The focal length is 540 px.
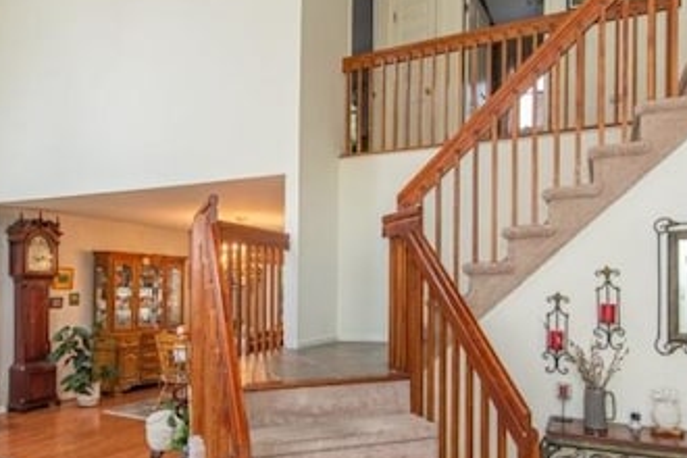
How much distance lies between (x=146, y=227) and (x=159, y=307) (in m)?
1.23

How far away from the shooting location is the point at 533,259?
313 cm

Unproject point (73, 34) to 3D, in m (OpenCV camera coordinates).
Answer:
(-2.69, -1.90, 5.60)

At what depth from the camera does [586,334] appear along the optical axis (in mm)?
3028

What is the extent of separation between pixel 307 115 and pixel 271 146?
377 mm

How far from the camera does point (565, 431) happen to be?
275cm

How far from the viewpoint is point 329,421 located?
2.75m

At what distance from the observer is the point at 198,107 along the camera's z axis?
4.79 m

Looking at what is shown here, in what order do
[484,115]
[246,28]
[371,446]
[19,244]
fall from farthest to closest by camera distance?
[19,244]
[246,28]
[484,115]
[371,446]

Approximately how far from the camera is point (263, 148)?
446 cm

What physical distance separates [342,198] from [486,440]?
2.87 m

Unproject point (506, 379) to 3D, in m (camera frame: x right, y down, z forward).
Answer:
(0.71, 0.66, 2.26)

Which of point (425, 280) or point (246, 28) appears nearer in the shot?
point (425, 280)

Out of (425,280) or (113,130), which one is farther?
(113,130)

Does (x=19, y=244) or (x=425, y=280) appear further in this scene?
(x=19, y=244)

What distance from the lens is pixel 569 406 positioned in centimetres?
301

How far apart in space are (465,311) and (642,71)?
375cm

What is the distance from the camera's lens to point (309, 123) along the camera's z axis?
4.45m

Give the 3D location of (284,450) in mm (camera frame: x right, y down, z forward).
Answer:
(-279, 1048, 2423)

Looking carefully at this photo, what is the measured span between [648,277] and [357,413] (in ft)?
5.80

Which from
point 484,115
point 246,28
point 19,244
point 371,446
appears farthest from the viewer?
point 19,244

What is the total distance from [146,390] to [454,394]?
652 cm

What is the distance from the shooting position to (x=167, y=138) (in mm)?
4925
